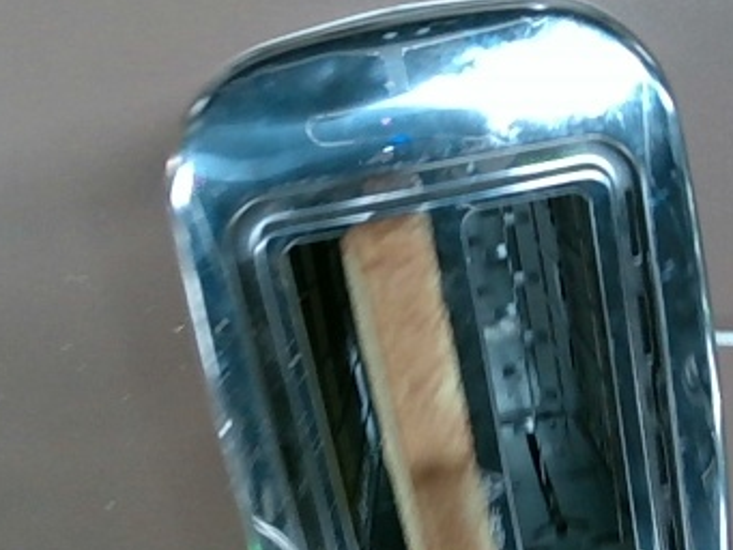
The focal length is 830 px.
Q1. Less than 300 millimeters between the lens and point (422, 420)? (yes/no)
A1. yes

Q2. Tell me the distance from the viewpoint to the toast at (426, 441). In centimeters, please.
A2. ~24 centimeters

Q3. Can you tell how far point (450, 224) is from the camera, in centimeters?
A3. ~24 centimeters

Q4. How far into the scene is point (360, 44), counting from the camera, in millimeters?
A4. ~229 millimeters

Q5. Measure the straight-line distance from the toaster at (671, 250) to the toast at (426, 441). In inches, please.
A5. ~4 inches

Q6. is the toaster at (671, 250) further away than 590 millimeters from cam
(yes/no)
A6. no

